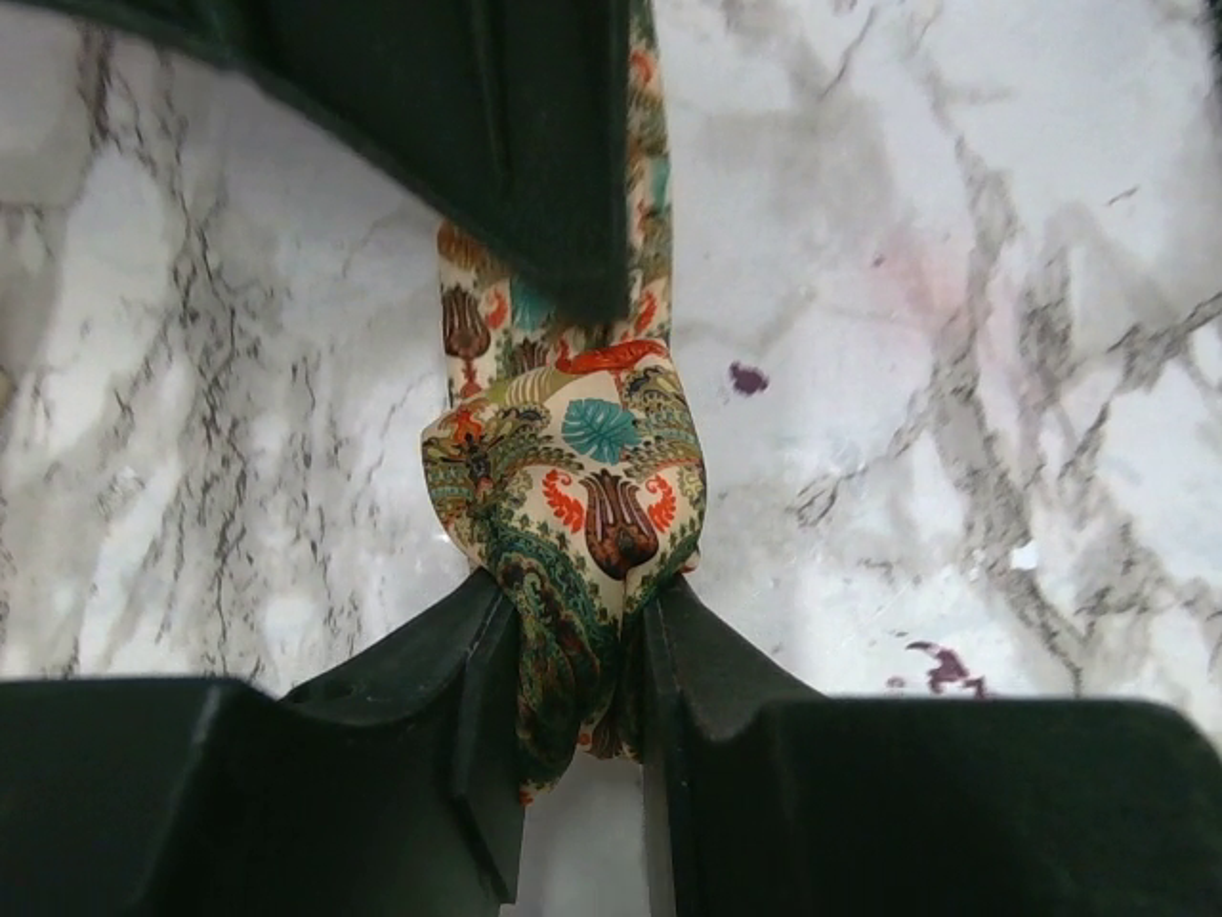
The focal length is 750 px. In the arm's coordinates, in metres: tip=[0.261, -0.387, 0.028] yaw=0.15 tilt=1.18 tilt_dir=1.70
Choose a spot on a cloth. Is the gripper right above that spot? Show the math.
Cloth: pixel (562, 457)
Spot straight below the gripper: (584, 561)
Error right in the image ≈ -0.005 m
Error up in the image ≈ 0.010 m
Image right, in the arm's axes = (cos(yaw), sin(yaw)) = (cos(0.15), sin(0.15)) = (0.989, 0.149)
Image up, in the arm's axes = (-sin(yaw), cos(yaw)) = (-0.149, 0.989)
Move = error right × image right + error up × image up = -0.005 × (0.989, 0.149) + 0.010 × (-0.149, 0.989) = (-0.006, 0.009) m
New position = tip + move = (0.261, -0.387) + (-0.006, 0.009) = (0.255, -0.378) m
Length of the move = √((-0.006)² + 0.009²) = 0.011 m
Lined up (within 0.02 m)? 0.011 < 0.02, so yes
